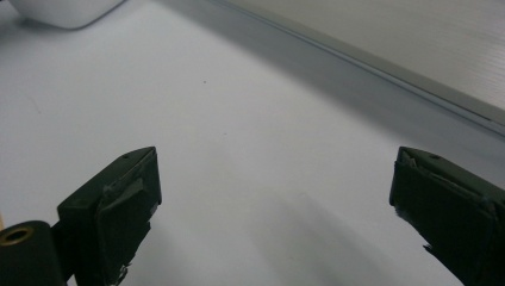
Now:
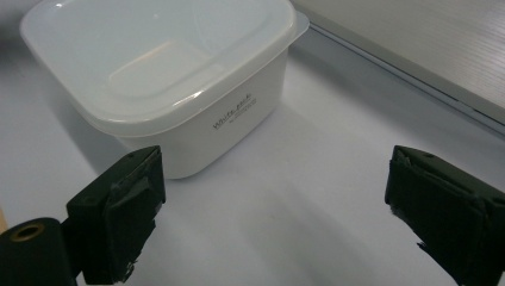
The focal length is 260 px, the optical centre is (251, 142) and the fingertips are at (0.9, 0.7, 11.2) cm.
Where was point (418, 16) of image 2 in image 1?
[433, 30]
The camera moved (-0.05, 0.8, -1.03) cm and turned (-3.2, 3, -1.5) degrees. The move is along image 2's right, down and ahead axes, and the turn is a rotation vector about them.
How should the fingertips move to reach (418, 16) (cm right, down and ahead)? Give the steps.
Match in image 1: (433, 30)
Lens distortion: small
Without the rotation = (433, 30) rotated by (3.2, -3, 1.5) degrees = (421, 21)
Parallax in y = 21 - 16 = 5 px, too small to triangulate
Estimated depth ≈ 20.3 cm
Right of the camera ≈ 13.2 cm
Down from the camera ≈ -10.0 cm
From the fingertips = (right, down, depth) - fingertips = (13.2, -10.0, 20.3) - (0.9, 0.7, 11.2) = (12.3, -10.7, 9.1) cm
Between the fingers? no
